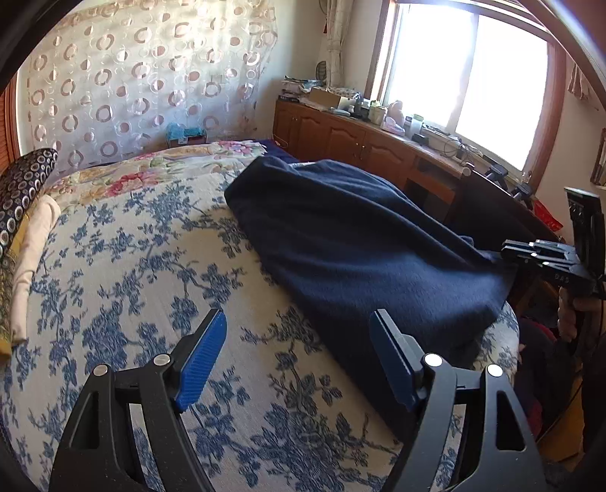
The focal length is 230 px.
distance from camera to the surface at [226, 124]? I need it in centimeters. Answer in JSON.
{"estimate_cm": 177.0}
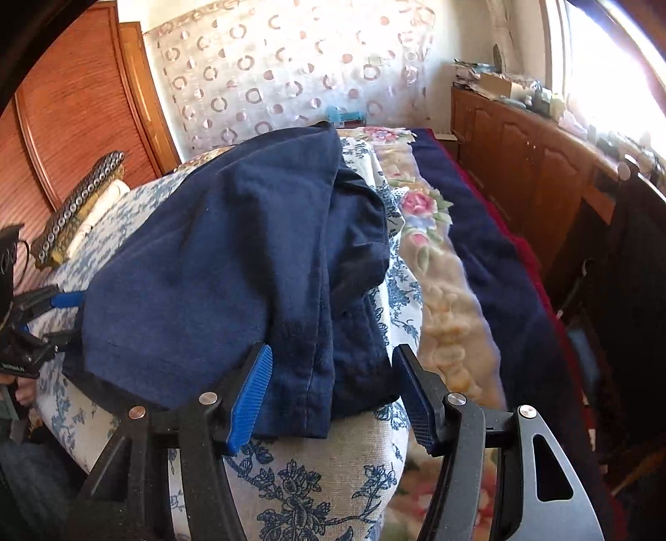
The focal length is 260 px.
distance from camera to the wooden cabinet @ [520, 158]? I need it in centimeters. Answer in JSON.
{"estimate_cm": 81.8}
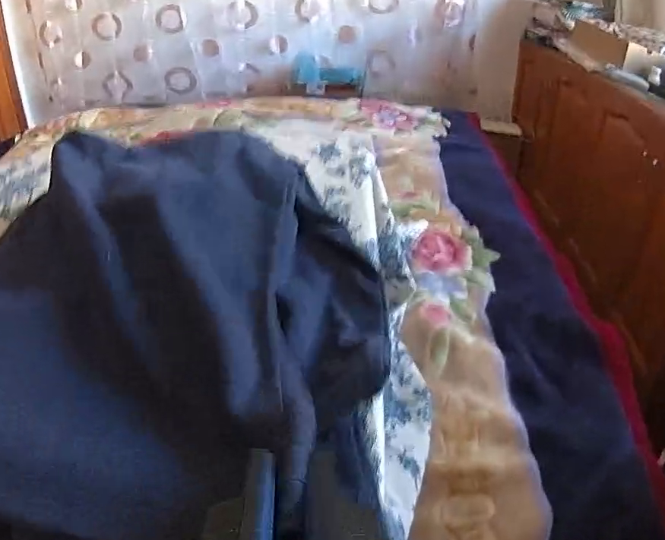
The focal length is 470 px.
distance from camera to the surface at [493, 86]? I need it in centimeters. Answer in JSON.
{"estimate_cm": 195.7}
